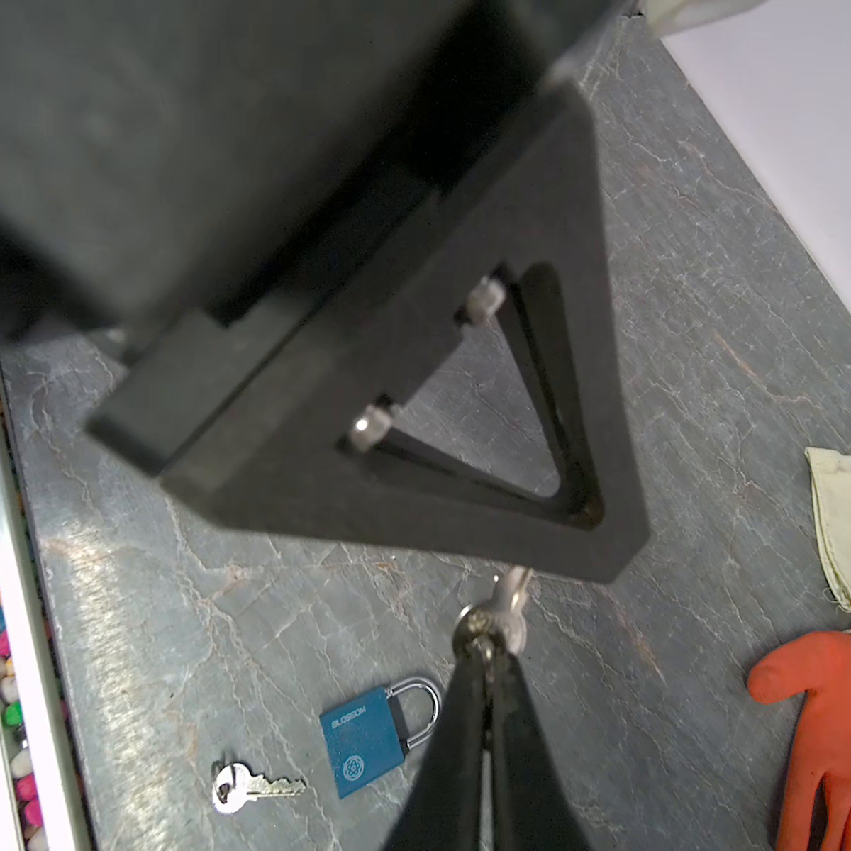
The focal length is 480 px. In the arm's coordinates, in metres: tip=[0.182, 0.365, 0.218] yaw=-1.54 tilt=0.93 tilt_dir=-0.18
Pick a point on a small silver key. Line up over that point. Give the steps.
Small silver key: at (242, 787)
Where the gripper would land: (478, 681)
Error right in the image ≈ -0.063 m
Error up in the image ≈ -0.053 m
Image right, in the arm's axes = (cos(yaw), sin(yaw)) = (cos(-1.54), sin(-1.54)) = (0.031, -1.000)
Image up, in the arm's axes = (-sin(yaw), cos(yaw)) = (1.000, 0.031)
Move = error right · image right + error up · image up = -0.063 · (0.031, -1.000) + (-0.053) · (1.000, 0.031) = (-0.055, 0.061) m
Goal = tip + move = (0.182, 0.365) + (-0.055, 0.061) = (0.127, 0.426) m
Length of the move = √((-0.055)² + 0.061²) = 0.082 m
Lined up before moving (within 0.02 m)? 0.082 ≥ 0.02, so no
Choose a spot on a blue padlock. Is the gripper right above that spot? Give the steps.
Blue padlock: at (364, 746)
Where the gripper would land: (478, 681)
Error right in the image ≈ -0.005 m
Error up in the image ≈ -0.038 m
Image right, in the arm's axes = (cos(yaw), sin(yaw)) = (cos(-1.54), sin(-1.54)) = (0.031, -1.000)
Image up, in the arm's axes = (-sin(yaw), cos(yaw)) = (1.000, 0.031)
Move = error right · image right + error up · image up = -0.005 · (0.031, -1.000) + (-0.038) · (1.000, 0.031) = (-0.038, 0.004) m
Goal = tip + move = (0.182, 0.365) + (-0.038, 0.004) = (0.144, 0.369) m
Length of the move = √((-0.038)² + 0.004²) = 0.038 m
Lined up (within 0.02 m)? 0.038 ≥ 0.02, so no
